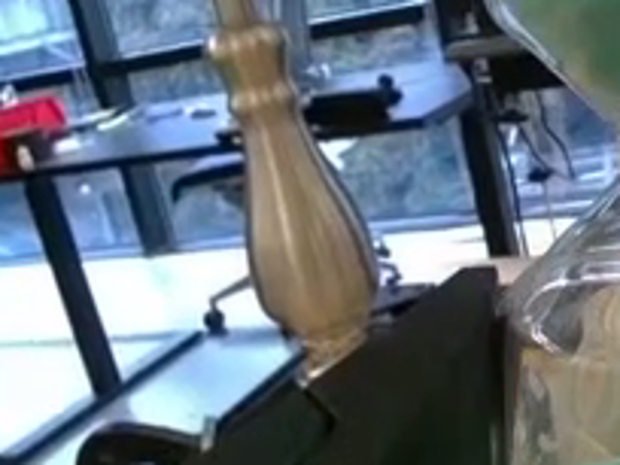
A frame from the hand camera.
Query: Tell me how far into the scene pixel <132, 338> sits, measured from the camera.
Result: 11.8 feet
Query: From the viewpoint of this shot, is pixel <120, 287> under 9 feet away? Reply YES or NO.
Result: NO
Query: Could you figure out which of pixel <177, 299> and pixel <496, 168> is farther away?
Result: pixel <177, 299>
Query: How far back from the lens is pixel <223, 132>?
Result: 7.6 feet
